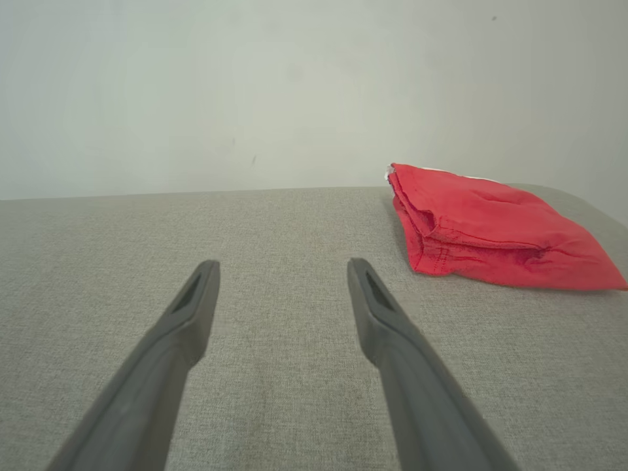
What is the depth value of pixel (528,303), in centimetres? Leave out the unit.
23.9
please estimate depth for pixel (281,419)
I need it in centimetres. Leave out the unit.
16.9
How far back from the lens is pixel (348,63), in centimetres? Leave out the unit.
53.6
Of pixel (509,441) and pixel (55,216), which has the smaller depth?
pixel (509,441)
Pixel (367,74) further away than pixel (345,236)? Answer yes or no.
Yes.
